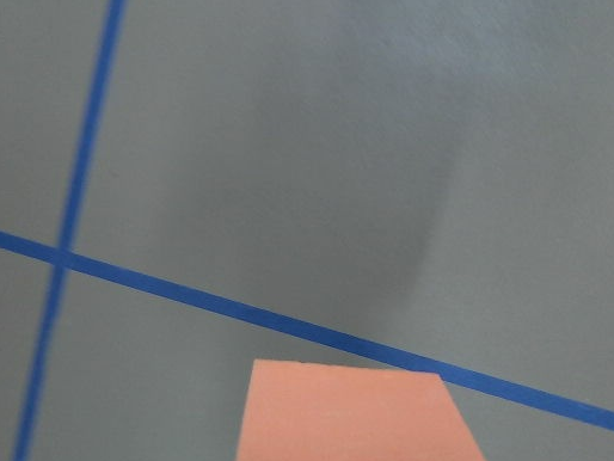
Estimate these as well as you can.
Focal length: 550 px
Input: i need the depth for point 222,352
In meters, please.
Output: 0.321 meters.
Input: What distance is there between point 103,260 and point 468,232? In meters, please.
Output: 0.212 meters.
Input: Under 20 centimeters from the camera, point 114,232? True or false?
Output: False.
